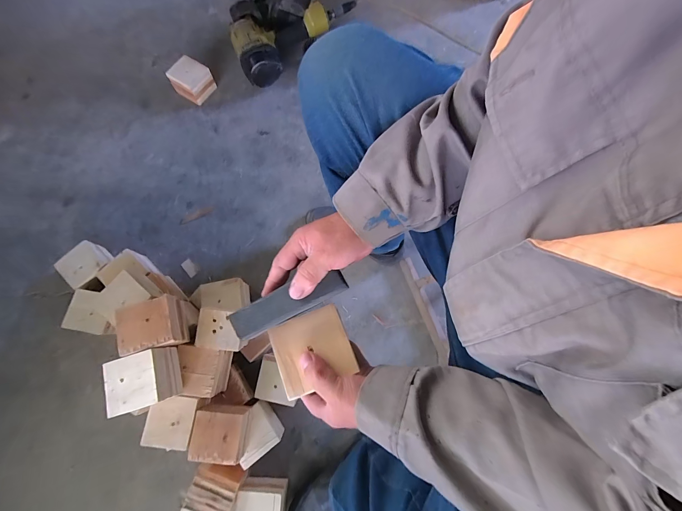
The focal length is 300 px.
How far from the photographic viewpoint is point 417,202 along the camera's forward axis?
347mm

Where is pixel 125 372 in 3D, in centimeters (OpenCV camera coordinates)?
(-37.8, 20.4, 52.5)

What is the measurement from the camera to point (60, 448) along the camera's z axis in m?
0.70

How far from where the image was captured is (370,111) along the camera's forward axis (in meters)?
0.38

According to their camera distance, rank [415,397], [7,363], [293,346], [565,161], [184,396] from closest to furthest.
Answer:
[565,161]
[415,397]
[293,346]
[184,396]
[7,363]

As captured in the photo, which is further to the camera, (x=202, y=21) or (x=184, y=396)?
(x=202, y=21)

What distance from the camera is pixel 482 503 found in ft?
0.89

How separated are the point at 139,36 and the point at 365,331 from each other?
1.12 metres

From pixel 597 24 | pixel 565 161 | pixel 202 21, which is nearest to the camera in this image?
pixel 597 24

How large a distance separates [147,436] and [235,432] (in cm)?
16.9

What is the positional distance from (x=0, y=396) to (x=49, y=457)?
0.18 meters

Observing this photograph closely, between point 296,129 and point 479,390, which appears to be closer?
point 479,390

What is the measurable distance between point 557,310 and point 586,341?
1.01 inches

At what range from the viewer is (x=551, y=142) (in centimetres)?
19.3

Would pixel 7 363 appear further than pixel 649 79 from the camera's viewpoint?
Yes

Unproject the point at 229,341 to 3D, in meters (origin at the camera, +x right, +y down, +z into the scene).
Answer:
(-0.226, 0.174, 0.606)

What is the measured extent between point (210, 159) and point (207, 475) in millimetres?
785

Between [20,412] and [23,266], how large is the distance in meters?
0.37

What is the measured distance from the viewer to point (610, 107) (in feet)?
0.56

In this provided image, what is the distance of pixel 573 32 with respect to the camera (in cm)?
16.1

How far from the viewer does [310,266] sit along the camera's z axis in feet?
1.12

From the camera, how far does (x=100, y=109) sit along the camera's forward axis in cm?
92.6

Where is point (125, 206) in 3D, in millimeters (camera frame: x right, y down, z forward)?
(-601, -137, 835)
